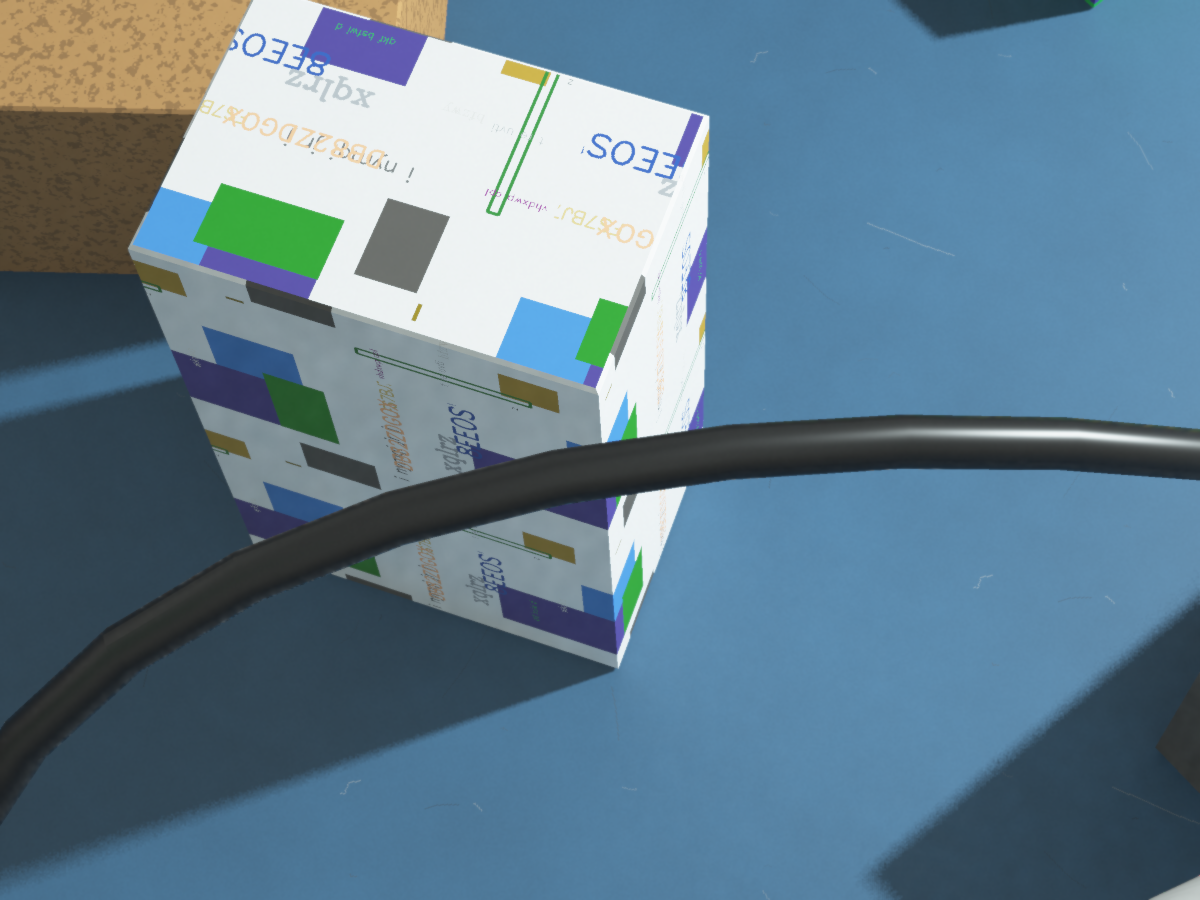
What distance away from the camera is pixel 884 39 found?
642 millimetres

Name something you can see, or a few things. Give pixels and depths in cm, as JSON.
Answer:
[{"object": "box", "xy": [435, 300], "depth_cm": 44.3}]

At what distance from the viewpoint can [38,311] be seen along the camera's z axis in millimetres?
616

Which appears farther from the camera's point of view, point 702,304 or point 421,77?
point 702,304

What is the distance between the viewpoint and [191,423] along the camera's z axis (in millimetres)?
601

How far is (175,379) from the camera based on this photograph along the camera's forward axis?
60.6 centimetres

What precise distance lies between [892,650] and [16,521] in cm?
21.5

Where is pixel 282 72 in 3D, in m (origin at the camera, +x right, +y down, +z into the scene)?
(-0.061, -0.072, 0.465)

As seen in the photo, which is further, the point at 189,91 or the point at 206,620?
the point at 189,91

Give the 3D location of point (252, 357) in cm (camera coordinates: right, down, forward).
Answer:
(-6.8, -1.8, 47.7)

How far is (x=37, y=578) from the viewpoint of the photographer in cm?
58.5

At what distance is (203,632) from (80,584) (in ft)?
1.086

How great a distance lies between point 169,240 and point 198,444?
6.09 inches

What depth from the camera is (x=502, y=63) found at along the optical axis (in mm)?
464

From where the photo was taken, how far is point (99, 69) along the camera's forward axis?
55.2cm

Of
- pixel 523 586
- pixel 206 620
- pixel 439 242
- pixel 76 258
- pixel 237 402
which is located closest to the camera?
pixel 206 620

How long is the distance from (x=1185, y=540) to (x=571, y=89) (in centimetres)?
20.9

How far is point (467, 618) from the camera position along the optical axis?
22.70 inches
